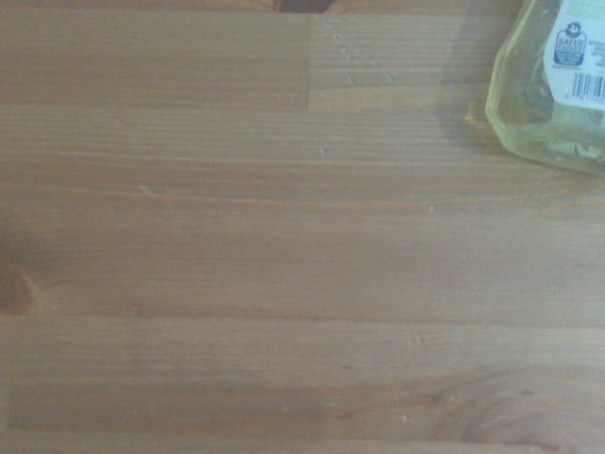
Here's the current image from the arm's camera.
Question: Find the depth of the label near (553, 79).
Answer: 228 mm.

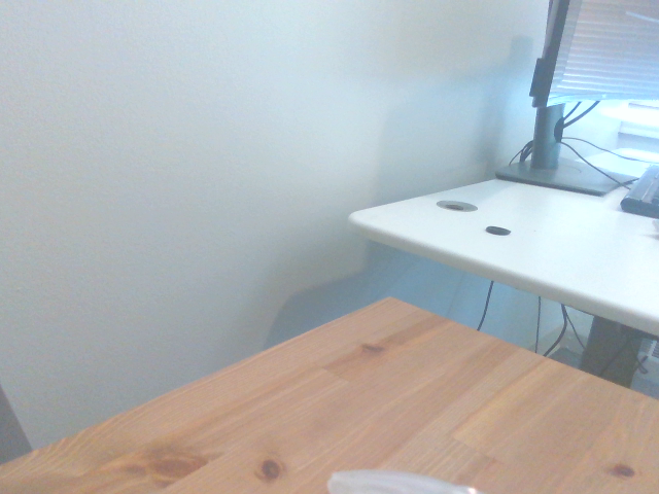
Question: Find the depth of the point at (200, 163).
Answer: 775 mm.

